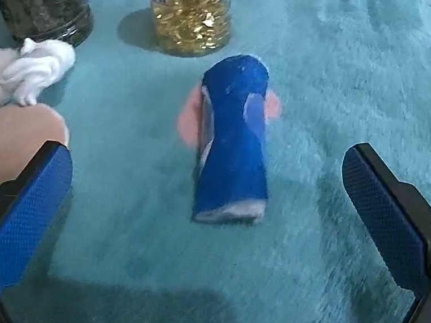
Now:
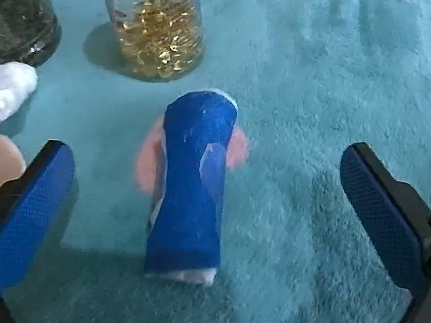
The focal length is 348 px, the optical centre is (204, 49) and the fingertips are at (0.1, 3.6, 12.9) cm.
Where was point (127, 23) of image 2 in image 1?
[166, 2]
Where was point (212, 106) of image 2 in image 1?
[249, 65]
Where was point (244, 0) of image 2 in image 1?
out of view
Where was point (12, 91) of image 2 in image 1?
[57, 59]
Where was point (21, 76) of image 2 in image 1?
[62, 50]
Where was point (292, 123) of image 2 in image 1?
[318, 84]
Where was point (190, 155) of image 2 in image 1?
[235, 103]
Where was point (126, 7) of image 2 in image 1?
out of view
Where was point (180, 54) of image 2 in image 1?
[212, 30]
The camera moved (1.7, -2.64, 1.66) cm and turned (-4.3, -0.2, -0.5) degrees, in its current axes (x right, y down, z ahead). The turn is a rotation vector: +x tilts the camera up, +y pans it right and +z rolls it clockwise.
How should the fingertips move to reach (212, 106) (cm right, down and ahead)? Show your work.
Same point in image 1: (249, 65)
Lens distortion: small
Without the rotation = (249, 65) rotated by (4.3, 0.2, 0.5) degrees = (250, 39)
Parallax in y = 39 - 106 = -67 px
Pixels from centre = 39 - 49 = -10 px
Depth = (focal length · move down - pixels from centre · move ahead) / parallax = (348 · (-2.64) - (-10) · 1.66) / (-67) = (-918.72 - (-16.6)) / (-67) = -902.12 / (-67) = 13.5 cm
Right of the camera = (x - centre x) · depth / focal length = (212 - 204) · 13.5 / 348 = 0.3 cm
Down from the camera = (y - centre y) · depth / focal length = (106 - 49) · 13.5 / 348 = 2.2 cm
Offset = (right, down, depth) - fingertips = (0.3, 2.2, 13.5) - (0.1, 3.6, 12.9) = (0.2, -1.4, 0.6) cm
Between the fingers? maybe
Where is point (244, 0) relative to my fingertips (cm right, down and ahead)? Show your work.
Same point in image 1: out of view, so can't triangulate
Estimated depth ≈ 21.5 cm
Right of the camera = (x - centre x) · depth / focal length = (244 - 204) · 21.5 / 348 = 2.5 cm
Down from the camera = (y - centre y) · depth / focal length = (0 - 49) · 21.5 / 348 = -3.0 cm
Offset = (right, down, depth) - fingertips = (2.5, -3.0, 21.5) - (0.1, 3.6, 12.9) = (2.4, -6.6, 8.6) cm
Between the fingers? no
